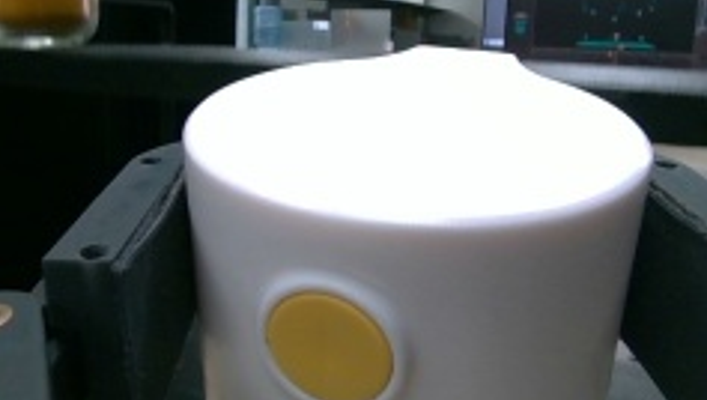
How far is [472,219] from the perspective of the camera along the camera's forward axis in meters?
0.065

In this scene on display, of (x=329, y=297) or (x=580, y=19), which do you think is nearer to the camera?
(x=329, y=297)

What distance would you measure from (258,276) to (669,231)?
5.3 centimetres

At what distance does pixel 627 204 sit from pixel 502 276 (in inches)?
0.77

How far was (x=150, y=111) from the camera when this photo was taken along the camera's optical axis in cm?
142.2

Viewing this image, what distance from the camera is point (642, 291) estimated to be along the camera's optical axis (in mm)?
92

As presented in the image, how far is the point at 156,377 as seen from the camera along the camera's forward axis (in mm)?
82

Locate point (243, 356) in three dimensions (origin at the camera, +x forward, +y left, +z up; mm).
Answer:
(79, 13, -18)

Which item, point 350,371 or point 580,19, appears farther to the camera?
point 580,19

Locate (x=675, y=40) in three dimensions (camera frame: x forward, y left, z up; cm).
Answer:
(167.8, -84.2, 41.8)

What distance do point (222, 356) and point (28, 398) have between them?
0.024 metres

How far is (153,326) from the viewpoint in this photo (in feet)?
0.263

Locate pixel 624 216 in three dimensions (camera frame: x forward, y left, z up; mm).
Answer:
(75, -31, -2)

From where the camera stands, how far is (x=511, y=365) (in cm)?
7.2

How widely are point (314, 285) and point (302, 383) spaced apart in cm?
1.3

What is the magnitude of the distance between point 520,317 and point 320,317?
0.069 ft

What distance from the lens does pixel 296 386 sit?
0.075 m

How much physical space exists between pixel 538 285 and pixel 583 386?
1.9 centimetres

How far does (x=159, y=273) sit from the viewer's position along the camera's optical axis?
0.266 ft

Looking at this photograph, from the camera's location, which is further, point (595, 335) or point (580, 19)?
point (580, 19)

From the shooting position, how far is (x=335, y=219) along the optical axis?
0.066 metres
